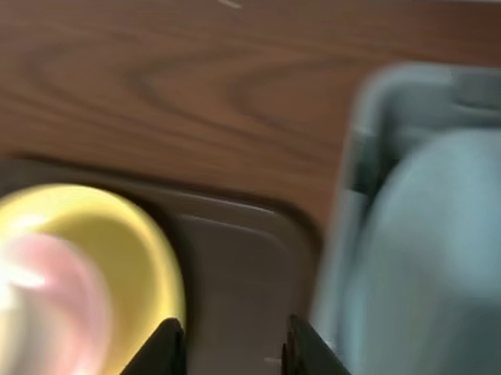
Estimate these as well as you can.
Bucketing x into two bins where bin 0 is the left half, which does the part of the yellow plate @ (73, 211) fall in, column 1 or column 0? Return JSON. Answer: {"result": "column 0"}
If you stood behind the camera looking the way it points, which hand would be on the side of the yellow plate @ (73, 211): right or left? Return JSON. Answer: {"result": "left"}
